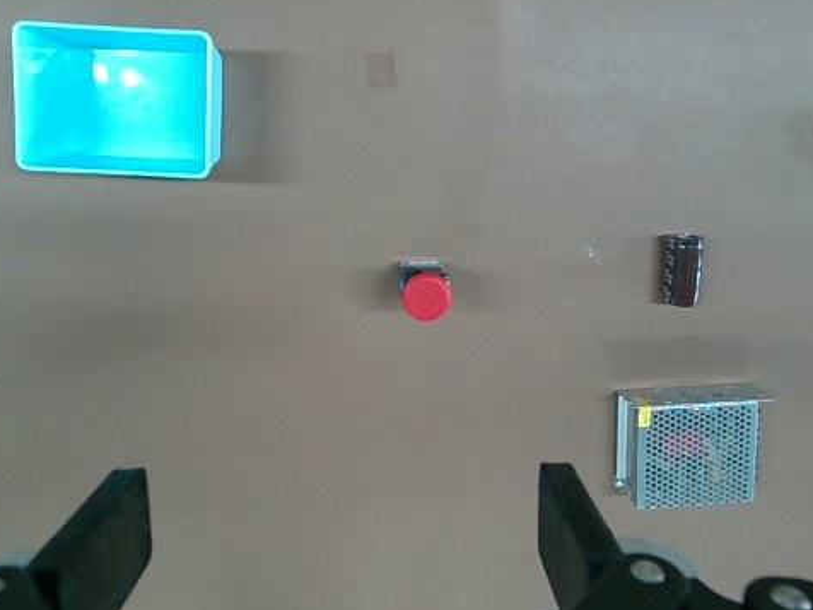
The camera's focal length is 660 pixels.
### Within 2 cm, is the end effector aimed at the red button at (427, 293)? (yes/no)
no

